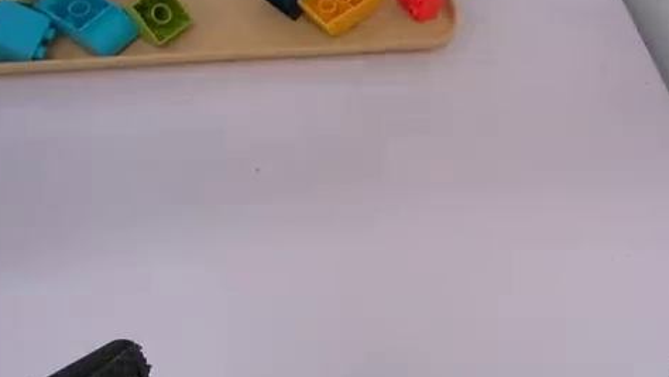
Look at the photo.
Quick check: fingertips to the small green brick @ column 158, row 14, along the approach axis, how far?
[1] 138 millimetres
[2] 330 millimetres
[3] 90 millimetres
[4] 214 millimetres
2
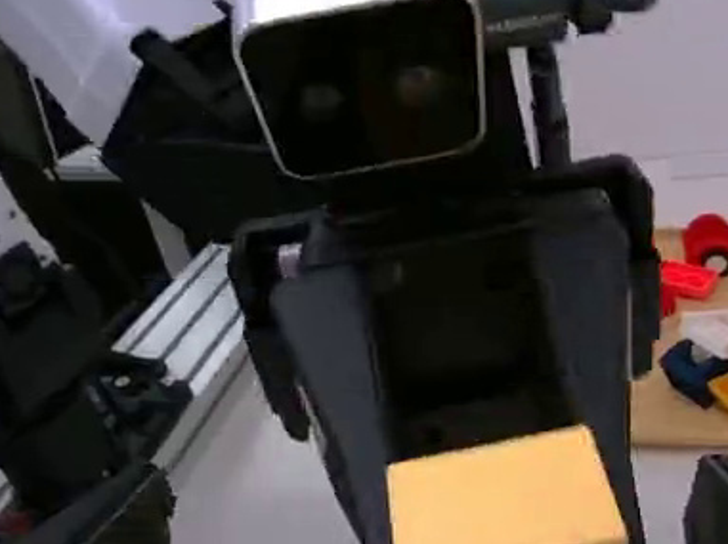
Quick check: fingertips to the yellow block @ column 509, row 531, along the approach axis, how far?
6 millimetres
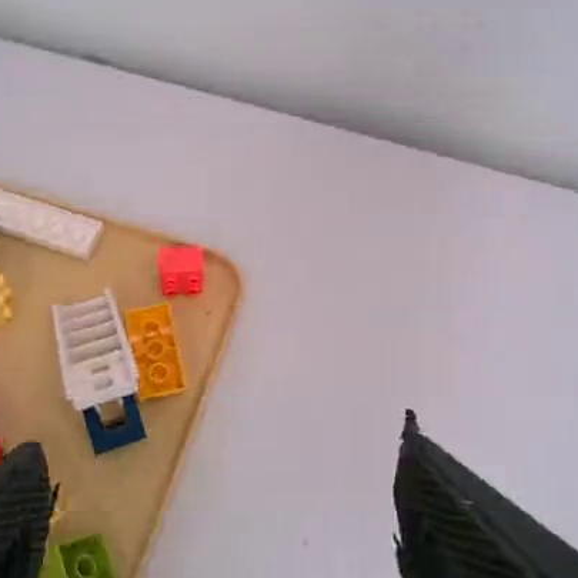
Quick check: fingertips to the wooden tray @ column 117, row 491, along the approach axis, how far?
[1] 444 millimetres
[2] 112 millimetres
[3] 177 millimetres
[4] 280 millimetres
3
